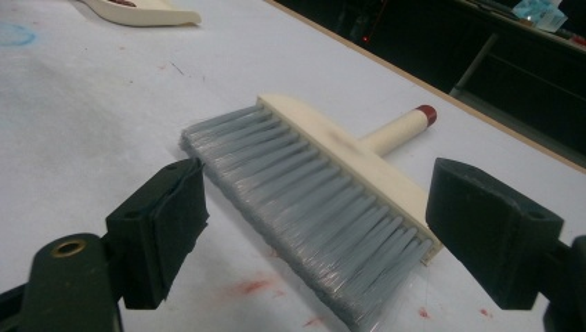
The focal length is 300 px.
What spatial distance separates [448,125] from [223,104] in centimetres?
25.4

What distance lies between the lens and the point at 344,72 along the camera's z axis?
0.375 metres

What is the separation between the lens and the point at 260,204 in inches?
6.32

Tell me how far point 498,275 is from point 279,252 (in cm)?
9.9

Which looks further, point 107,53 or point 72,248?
point 107,53

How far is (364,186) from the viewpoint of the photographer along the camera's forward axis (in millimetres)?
186

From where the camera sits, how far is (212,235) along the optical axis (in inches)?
6.06

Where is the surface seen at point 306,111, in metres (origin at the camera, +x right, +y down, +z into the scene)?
(0.010, -0.041, 0.226)

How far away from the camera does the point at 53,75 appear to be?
0.212 m

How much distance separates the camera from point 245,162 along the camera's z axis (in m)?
0.179

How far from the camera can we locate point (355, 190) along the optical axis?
18.4 centimetres

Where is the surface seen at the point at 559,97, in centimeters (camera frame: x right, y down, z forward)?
(115.5, -29.6, 129.2)

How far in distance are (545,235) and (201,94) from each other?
0.236 meters

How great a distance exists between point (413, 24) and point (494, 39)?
0.463 metres

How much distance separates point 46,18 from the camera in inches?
10.58

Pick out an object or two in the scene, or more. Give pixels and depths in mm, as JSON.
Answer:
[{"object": "brush", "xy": [325, 187], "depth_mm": 181}]

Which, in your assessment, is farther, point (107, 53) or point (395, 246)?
point (107, 53)

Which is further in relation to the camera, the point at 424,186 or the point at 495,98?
the point at 495,98
